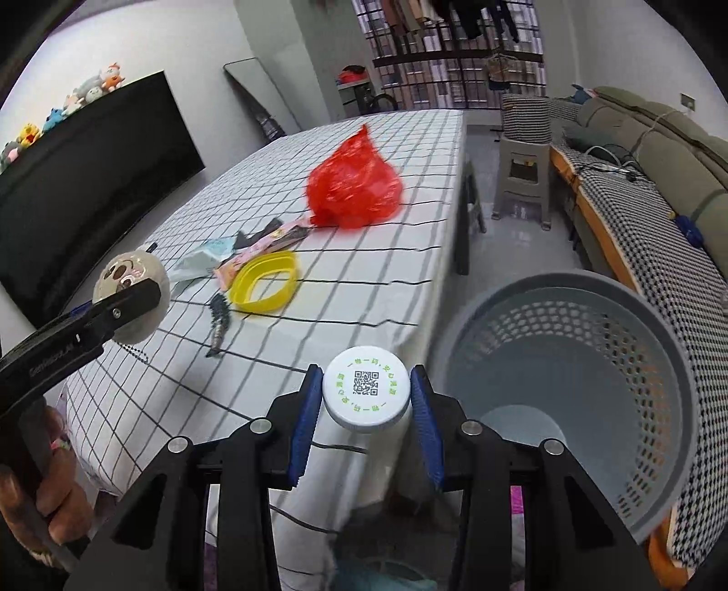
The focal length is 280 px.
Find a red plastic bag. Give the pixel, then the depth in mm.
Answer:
(353, 187), 276 mm

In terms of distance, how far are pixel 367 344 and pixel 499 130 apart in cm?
391.4

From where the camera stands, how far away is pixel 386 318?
0.20m

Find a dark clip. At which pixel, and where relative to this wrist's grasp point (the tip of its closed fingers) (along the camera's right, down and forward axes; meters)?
[219,325], offset (-0.139, -0.022, 0.112)

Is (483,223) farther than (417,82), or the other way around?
(417,82)

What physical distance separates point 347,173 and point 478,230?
4.544 feet

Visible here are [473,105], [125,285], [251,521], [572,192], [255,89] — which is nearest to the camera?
[251,521]

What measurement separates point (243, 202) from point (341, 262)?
0.36 metres

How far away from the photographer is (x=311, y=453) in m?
0.15

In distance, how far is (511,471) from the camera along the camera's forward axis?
6.2 cm

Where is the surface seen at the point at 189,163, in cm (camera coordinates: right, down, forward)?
(-110.4, -92.3, 132.0)

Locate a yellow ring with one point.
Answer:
(266, 282)

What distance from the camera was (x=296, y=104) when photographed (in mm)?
1911

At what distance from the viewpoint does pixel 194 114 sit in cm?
129.0

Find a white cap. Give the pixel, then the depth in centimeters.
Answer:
(365, 392), 11.4 centimeters

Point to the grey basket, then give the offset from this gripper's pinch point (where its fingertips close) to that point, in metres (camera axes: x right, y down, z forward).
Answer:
(573,391), offset (0.275, 0.071, 0.154)

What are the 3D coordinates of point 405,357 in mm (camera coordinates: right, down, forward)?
(26, 31, 180)

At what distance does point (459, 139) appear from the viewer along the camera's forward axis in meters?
0.48

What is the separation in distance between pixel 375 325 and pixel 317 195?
17.0 cm

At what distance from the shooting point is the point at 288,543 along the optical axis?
11.1 centimetres

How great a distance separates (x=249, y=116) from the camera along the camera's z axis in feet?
5.86

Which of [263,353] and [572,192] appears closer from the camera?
[263,353]
